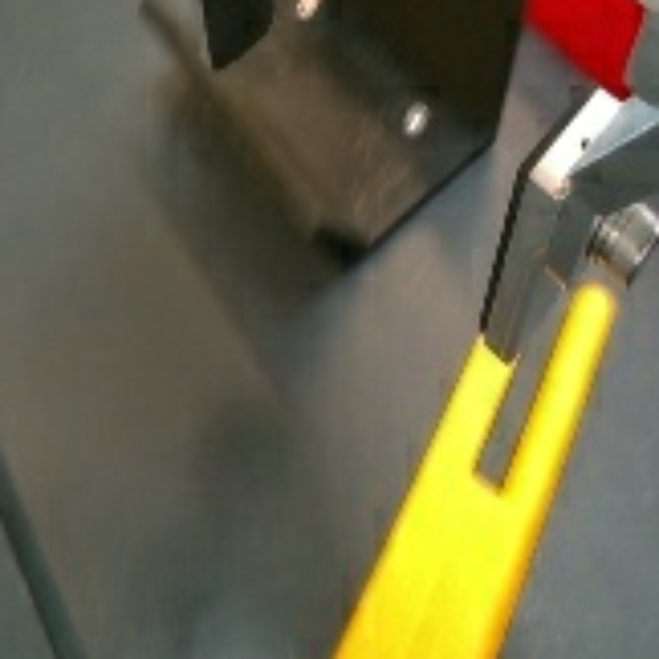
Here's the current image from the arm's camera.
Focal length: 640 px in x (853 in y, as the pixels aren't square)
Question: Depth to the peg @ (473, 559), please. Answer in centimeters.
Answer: ~19 cm

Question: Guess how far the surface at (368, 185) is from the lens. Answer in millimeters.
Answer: ~262 mm

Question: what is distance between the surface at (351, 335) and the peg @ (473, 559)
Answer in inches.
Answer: ~3 in

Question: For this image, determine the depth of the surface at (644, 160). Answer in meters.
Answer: ~0.10 m

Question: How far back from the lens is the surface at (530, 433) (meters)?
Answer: ~0.21 m

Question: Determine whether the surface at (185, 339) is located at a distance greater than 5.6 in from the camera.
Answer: Yes

